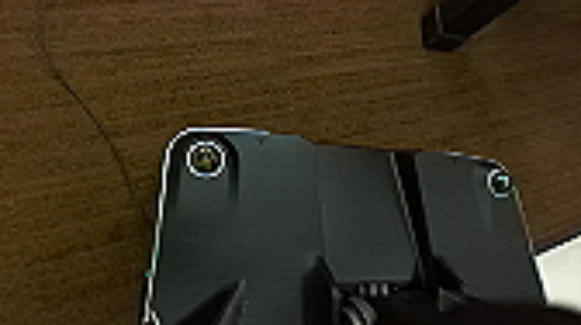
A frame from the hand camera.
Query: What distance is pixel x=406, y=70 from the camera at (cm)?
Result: 95.5cm
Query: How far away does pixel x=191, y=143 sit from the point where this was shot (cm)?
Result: 45.6cm
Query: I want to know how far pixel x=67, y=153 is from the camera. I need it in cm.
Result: 66.2cm
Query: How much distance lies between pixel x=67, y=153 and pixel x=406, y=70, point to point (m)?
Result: 0.913m
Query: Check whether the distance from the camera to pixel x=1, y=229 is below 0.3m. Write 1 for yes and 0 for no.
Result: 0
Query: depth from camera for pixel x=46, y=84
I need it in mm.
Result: 679mm
